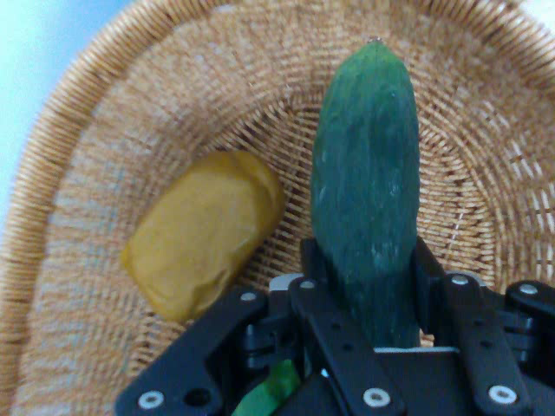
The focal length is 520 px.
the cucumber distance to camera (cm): 16.4
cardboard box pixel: Not in frame.
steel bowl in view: No.
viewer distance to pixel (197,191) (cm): 24.0
